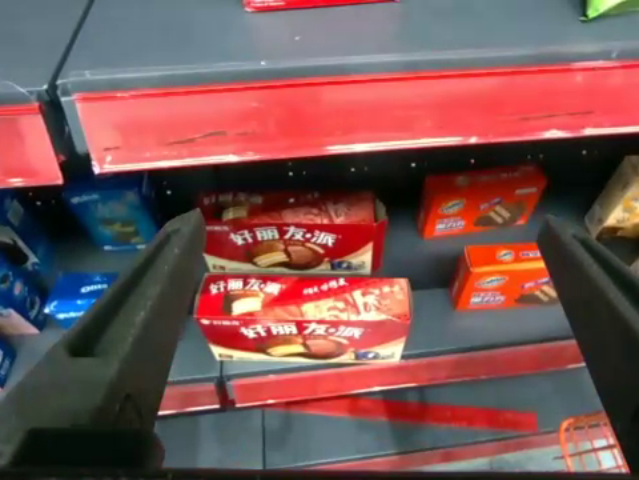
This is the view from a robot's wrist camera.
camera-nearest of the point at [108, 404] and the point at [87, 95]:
point at [108, 404]
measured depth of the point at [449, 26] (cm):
25
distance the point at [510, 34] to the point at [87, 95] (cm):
23
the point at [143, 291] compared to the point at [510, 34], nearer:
point at [143, 291]
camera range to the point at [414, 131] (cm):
26
